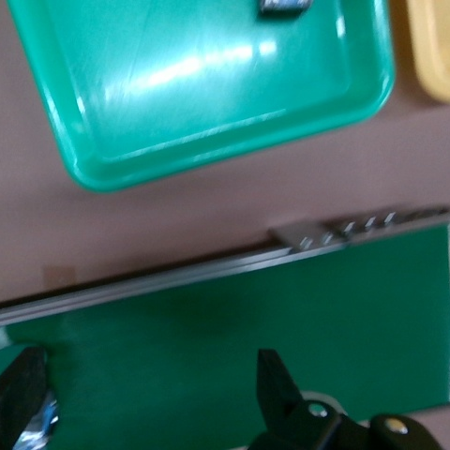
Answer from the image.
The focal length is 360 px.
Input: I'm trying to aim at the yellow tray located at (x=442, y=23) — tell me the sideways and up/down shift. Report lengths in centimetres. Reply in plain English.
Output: In the plane normal to the approach direction, the tool must move to align with the yellow tray located at (x=442, y=23) by 21.1 centimetres to the right and 19.9 centimetres up.
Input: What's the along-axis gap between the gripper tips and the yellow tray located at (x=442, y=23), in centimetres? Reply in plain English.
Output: Only counting the approach direction, the yellow tray located at (x=442, y=23) is forward of the fingertip plane by 13.1 centimetres.
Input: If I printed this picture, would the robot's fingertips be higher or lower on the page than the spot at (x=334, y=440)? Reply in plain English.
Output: In the picture, the robot's fingertips appear higher than the spot at (x=334, y=440).
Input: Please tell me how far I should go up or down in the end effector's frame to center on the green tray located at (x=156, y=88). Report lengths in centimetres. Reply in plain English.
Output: According to the wrist camera, the green tray located at (x=156, y=88) sits relative to the claw's center line at 15.3 centimetres up.
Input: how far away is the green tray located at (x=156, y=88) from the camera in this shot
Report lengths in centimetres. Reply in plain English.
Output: The camera's distance to the green tray located at (x=156, y=88) comes out to 28.3 centimetres.
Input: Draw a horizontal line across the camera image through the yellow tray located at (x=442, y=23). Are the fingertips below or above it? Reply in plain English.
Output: The fingertips appear below the yellow tray located at (x=442, y=23) in the camera image.
